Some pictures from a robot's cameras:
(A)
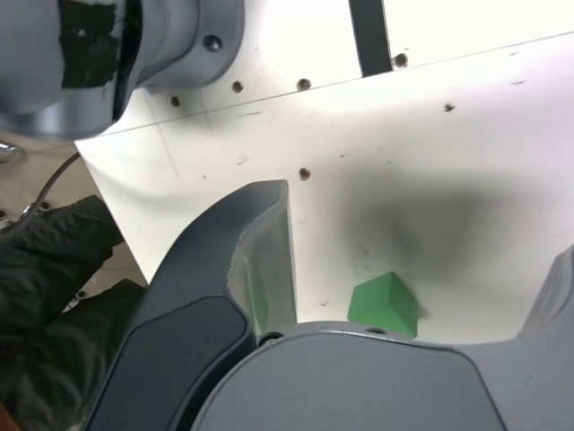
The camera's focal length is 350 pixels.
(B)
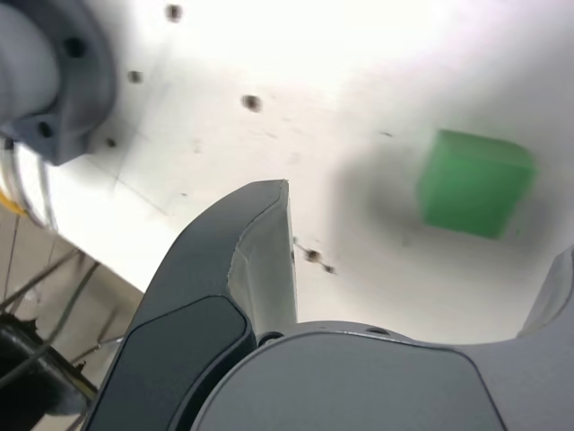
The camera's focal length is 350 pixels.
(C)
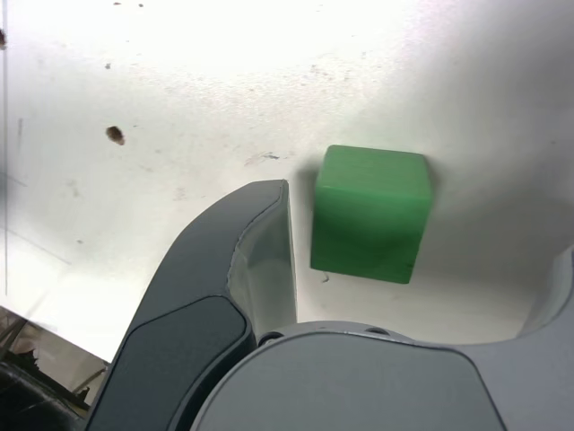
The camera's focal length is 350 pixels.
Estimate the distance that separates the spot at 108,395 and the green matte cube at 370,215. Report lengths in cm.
9.3 cm.

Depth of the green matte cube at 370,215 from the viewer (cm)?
12.3 cm.

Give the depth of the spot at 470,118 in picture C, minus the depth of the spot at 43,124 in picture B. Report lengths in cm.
-9.9 cm.

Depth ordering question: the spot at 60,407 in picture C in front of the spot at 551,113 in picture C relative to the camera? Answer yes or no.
No.

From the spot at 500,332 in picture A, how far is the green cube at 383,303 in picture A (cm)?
11.2 cm.

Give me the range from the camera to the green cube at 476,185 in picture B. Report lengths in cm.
16.6 cm.

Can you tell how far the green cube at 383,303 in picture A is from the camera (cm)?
27.1 cm.

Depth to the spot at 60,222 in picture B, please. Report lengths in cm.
32.4 cm.

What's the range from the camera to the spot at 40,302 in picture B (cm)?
191.6 cm.

